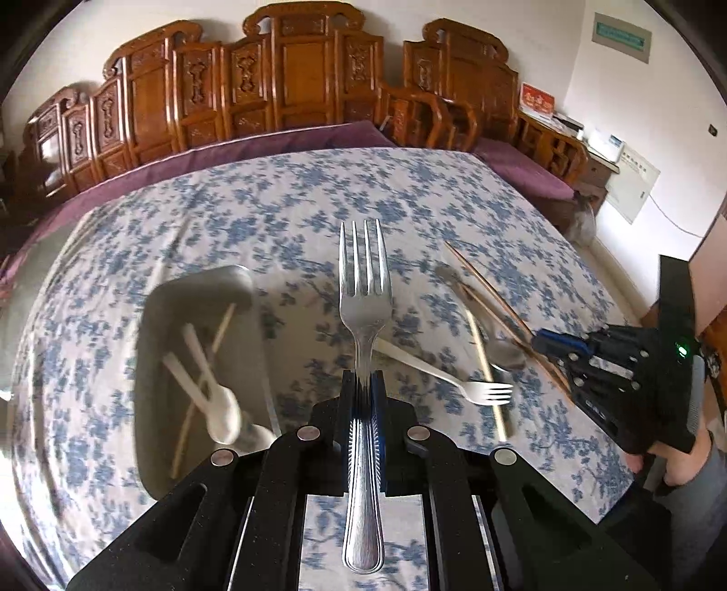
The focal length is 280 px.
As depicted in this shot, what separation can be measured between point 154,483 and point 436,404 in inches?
9.84

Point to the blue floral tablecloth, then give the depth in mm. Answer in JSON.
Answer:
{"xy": [296, 218], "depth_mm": 387}

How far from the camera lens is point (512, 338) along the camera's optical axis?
0.949 feet

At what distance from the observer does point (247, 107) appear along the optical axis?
86.2 centimetres

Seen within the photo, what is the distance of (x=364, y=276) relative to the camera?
152 mm

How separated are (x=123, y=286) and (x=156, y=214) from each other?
181 mm

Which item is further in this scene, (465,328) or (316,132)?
(316,132)

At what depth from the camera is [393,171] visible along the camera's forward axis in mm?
512

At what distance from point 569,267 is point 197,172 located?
2.520ft

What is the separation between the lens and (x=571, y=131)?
1.065m

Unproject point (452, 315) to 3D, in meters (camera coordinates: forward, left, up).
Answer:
(0.301, -0.100, -0.007)

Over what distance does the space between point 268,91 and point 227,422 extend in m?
1.221

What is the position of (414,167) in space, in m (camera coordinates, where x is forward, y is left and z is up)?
(0.534, -0.110, 0.302)

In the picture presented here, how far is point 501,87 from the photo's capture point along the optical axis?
100.1cm

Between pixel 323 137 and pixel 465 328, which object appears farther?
pixel 323 137

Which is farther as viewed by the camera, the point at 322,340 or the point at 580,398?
the point at 322,340

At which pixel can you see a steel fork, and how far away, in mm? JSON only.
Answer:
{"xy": [365, 318], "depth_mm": 139}

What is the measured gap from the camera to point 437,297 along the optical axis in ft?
1.035

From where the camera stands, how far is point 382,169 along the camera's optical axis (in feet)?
1.675
